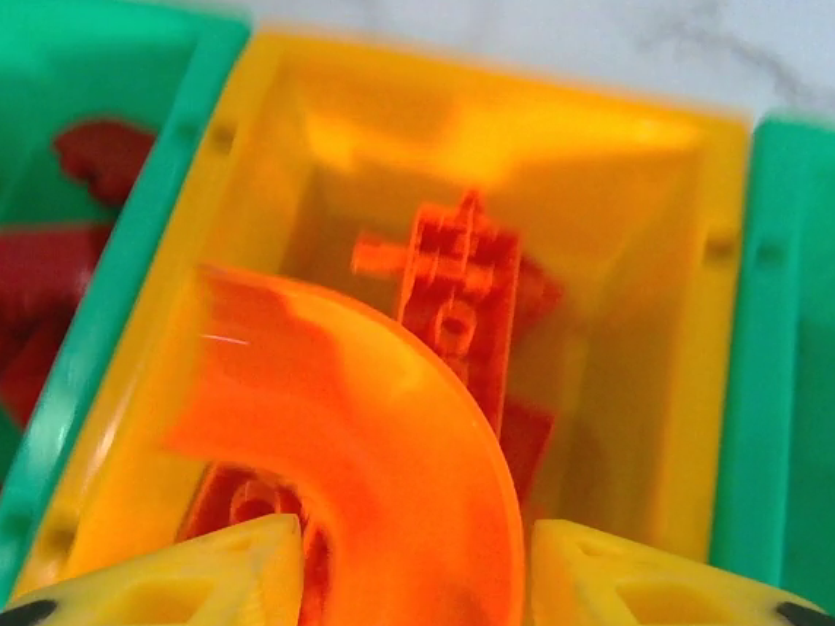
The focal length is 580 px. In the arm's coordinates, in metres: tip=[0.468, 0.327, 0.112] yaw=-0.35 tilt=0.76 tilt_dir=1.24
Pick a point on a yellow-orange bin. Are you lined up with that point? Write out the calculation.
Yellow-orange bin: pixel (485, 97)
Spot straight below the gripper: (419, 544)
Gap right in the image ≈ 0.016 m
Gap up in the image ≈ 0.097 m
Image right, in the arm's axes = (cos(yaw), sin(yaw)) = (cos(-0.35), sin(-0.35)) = (0.939, -0.343)
Image up, in the arm's axes = (-sin(yaw), cos(yaw)) = (0.343, 0.939)
Move = gap right · image right + gap up · image up = 0.016 · (0.939, -0.343) + 0.097 · (0.343, 0.939) = (0.048, 0.086) m
Goal = tip + move = (0.468, 0.327) + (0.048, 0.086) = (0.516, 0.413) m
Length of the move = √(0.048² + 0.086²) = 0.098 m
Lined up (within 0.02 m)? 0.098 ≥ 0.02, so no
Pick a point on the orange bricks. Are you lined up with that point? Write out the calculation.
Orange bricks: pixel (453, 277)
Spot straight below the gripper: (419, 544)
Gap right in the image ≈ 0.009 m
Gap up in the image ≈ 0.067 m
Image right, in the arm's axes = (cos(yaw), sin(yaw)) = (cos(-0.35), sin(-0.35)) = (0.939, -0.343)
Image up, in the arm's axes = (-sin(yaw), cos(yaw)) = (0.343, 0.939)
Move = gap right · image right + gap up · image up = 0.009 · (0.939, -0.343) + 0.067 · (0.343, 0.939) = (0.031, 0.060) m
Goal = tip + move = (0.468, 0.327) + (0.031, 0.060) = (0.499, 0.387) m
Length of the move = √(0.031² + 0.060²) = 0.068 m
Lined up (within 0.02 m)? 0.068 ≥ 0.02, so no
